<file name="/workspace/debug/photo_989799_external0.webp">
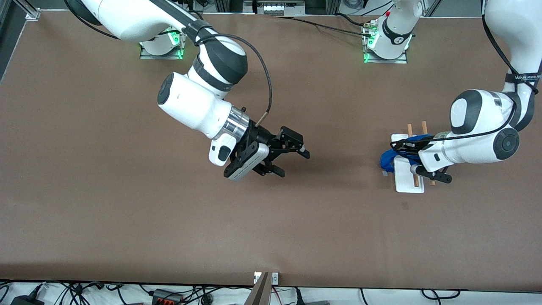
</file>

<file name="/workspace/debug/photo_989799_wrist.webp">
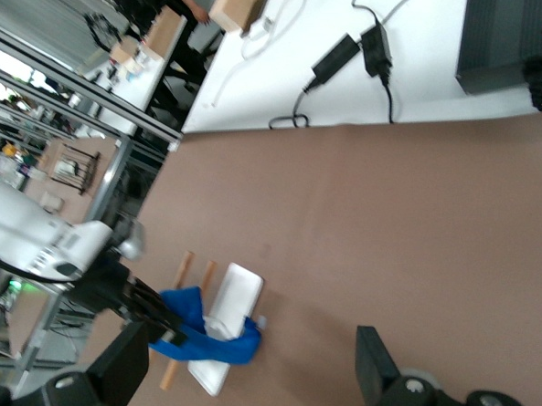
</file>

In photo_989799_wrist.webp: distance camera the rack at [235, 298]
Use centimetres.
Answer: 72.5
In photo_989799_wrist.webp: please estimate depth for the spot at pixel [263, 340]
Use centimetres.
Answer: 63.7
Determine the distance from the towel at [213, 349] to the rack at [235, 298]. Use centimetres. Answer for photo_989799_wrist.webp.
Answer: 14.8
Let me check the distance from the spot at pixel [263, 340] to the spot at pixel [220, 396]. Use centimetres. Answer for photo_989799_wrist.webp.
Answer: 14.3
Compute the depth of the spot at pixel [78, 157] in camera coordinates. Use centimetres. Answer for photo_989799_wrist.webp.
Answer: 195.8
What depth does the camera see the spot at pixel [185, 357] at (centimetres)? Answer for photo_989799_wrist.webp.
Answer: 58.4
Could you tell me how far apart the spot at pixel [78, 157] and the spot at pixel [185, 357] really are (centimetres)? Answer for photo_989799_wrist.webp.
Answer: 172.5
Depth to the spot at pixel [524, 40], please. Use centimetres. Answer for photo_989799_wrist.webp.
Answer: 44.9
